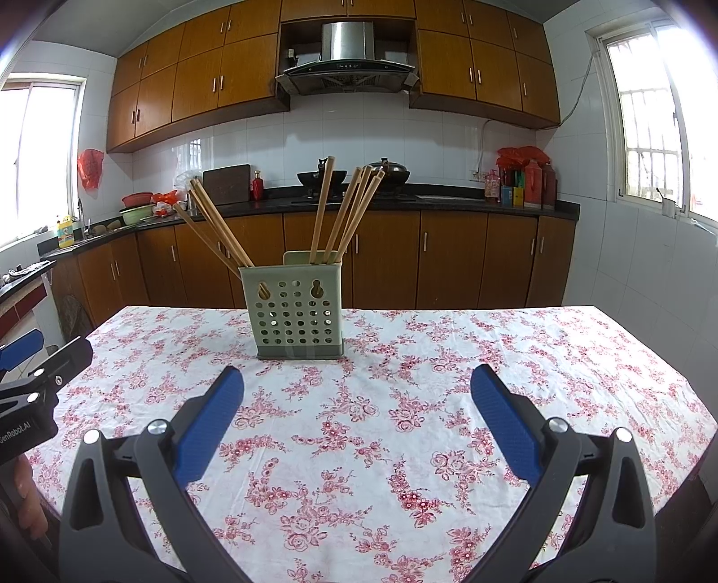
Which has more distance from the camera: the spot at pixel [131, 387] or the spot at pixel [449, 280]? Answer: the spot at pixel [449, 280]
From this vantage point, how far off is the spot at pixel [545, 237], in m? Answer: about 1.48 m
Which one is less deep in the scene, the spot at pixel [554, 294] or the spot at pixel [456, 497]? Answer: the spot at pixel [456, 497]
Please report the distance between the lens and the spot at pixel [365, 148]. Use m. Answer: about 1.83 m
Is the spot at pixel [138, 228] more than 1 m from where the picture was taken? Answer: yes
